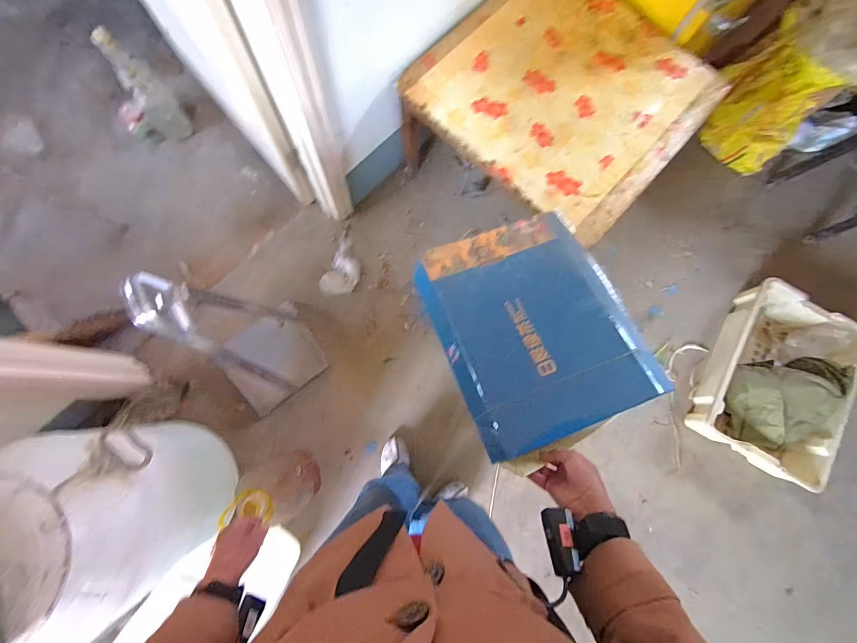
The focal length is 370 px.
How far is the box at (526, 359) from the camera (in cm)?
59.9
